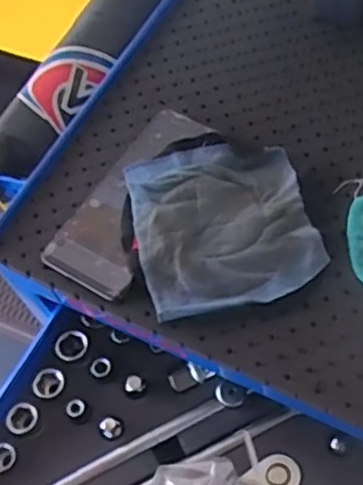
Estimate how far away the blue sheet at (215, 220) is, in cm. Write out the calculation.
Edge pixels: (136, 256), (303, 199)
True size ≈ 13.2 cm
Size in pixels = √((303 - 136)² + (256 - 199)²) = 176 px
Focal length ≈ 660 px
Depth = focal length × true size / size in pixels = 660 × 13.2 / 176 = 49.5 cm
